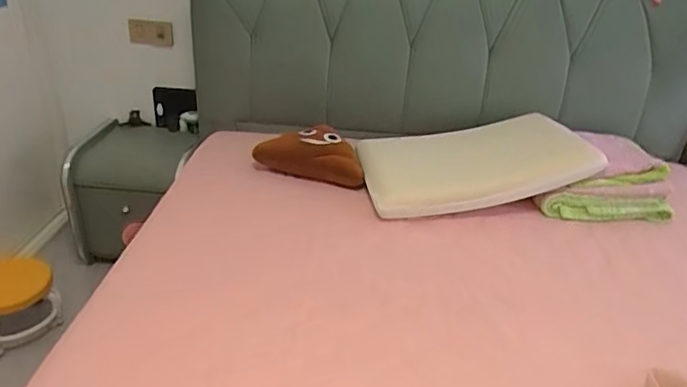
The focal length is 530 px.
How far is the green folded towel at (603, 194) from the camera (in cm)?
151.7
